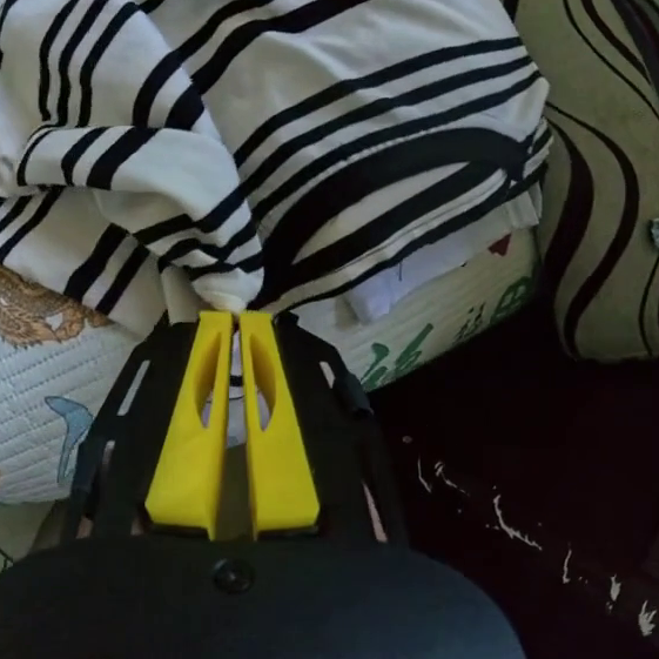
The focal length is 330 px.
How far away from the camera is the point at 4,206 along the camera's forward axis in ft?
0.341

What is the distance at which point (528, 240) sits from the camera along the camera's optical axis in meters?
0.300

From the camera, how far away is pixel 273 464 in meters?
0.069

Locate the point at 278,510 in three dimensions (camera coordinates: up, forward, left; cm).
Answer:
(-3.6, 6.1, 0.9)

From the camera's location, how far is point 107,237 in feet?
0.431

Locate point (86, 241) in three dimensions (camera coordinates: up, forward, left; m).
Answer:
(0.044, 0.128, 0.115)

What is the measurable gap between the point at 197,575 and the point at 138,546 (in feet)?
0.038

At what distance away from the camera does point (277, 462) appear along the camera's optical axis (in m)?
0.070

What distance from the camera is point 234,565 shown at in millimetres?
45

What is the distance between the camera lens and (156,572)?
40mm

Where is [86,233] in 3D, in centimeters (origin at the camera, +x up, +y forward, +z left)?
(4.7, 12.6, 11.4)

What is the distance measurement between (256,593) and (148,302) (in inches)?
5.84

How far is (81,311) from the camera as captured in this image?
0.142 m

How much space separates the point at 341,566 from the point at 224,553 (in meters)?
0.019

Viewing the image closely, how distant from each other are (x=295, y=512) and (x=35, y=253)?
16.4cm

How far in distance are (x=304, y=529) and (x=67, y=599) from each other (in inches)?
1.80

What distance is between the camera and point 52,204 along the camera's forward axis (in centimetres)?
11.4
